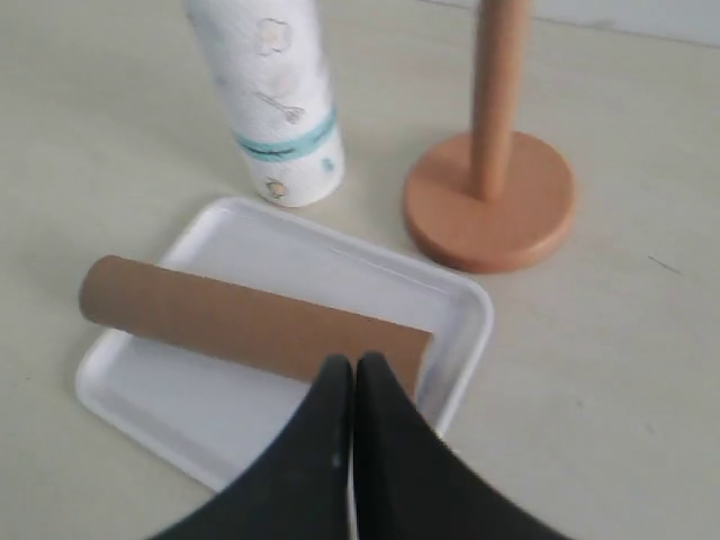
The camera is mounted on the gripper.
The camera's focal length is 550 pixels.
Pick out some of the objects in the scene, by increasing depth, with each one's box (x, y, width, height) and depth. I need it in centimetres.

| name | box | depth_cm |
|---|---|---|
| white paper towel roll | [183, 0, 161, 207] | 34.5 |
| brown cardboard tube | [80, 255, 351, 141] | 35.1 |
| white tray | [76, 198, 417, 292] | 38.0 |
| wooden paper towel holder | [403, 0, 173, 273] | 41.3 |

